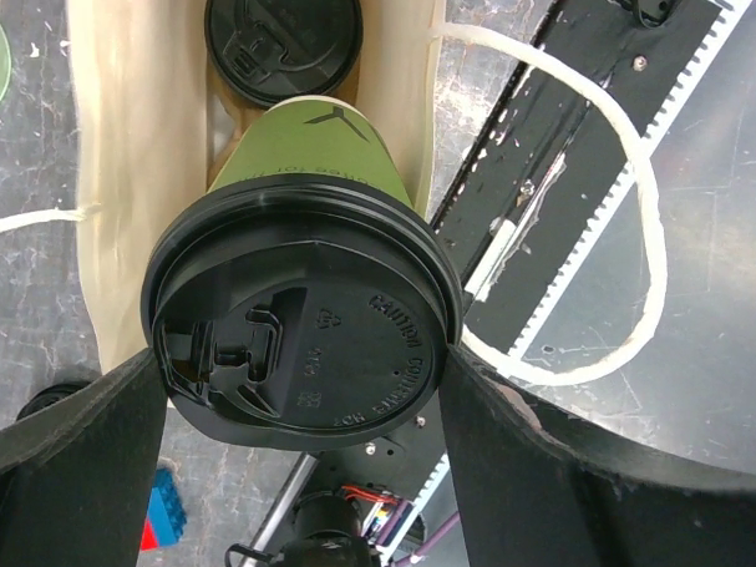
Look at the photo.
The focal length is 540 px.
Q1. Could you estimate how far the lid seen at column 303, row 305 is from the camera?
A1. 131 mm

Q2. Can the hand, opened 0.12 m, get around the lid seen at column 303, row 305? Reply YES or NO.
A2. YES

